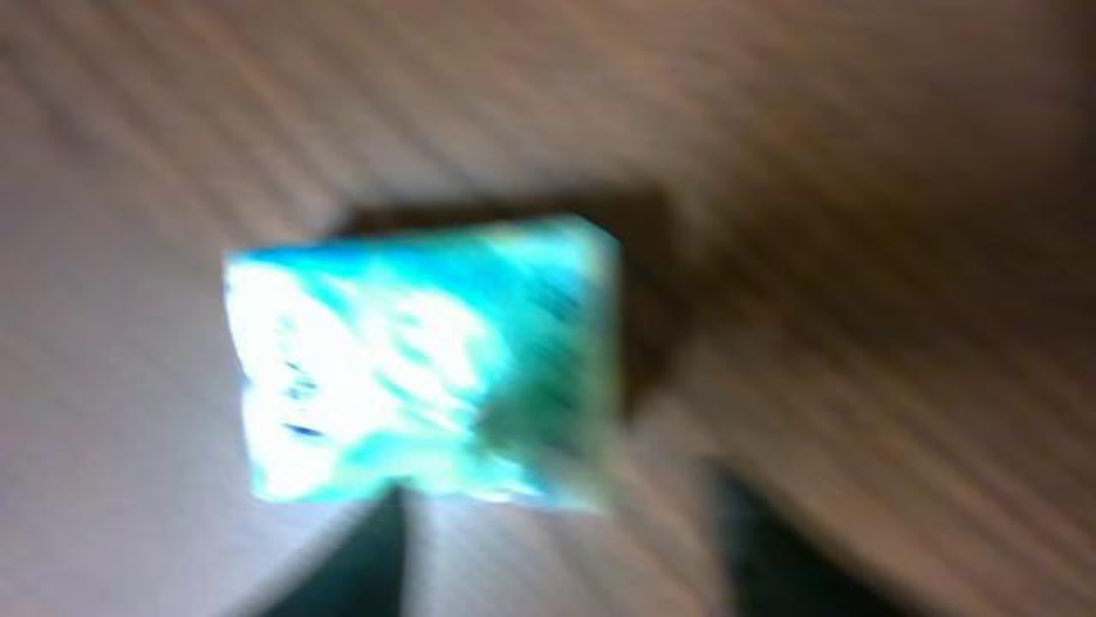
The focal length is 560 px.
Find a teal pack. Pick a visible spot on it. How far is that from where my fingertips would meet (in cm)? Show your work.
Where the fingertips would meet: pixel (541, 509), depth ≈ 9.5 cm
Teal pack: pixel (423, 340), depth ≈ 10.2 cm
Forward = object depth - fingertip depth = 10.2 - 9.5 = 0.7 cm
Right of the fingertips ≈ -2.2 cm
Down from the fingertips ≈ -2.9 cm
Distance = √(forward² + right² + down²) = √(0.7² + (-2.2)² + (-2.9)²) = 3.7 cm
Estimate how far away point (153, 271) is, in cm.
14.9
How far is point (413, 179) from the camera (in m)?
0.13
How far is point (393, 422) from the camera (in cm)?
10.7
